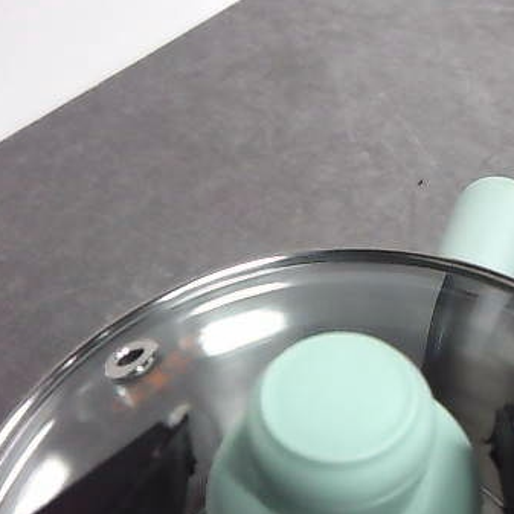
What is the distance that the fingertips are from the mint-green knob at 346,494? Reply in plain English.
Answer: The distance separating the mint-green knob at 346,494 from the fingertips is 0.019 m.
